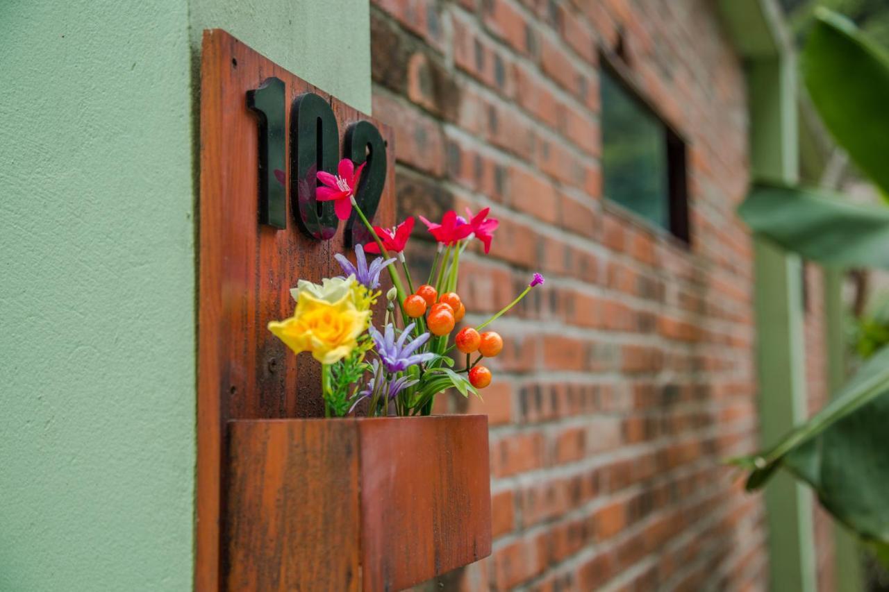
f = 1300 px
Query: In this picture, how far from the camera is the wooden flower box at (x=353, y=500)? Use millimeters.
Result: Approximately 1035 millimeters.
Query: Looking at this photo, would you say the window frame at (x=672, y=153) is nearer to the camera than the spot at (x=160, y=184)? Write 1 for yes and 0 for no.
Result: 0
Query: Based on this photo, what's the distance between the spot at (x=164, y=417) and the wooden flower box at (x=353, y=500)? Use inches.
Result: Roughly 7.3 inches.
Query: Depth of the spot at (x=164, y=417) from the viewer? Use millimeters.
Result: About 1097 millimeters.
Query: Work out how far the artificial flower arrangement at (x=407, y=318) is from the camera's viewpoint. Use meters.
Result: Roughly 1.166 meters.
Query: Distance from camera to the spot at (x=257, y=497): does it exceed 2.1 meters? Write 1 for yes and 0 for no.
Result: 0
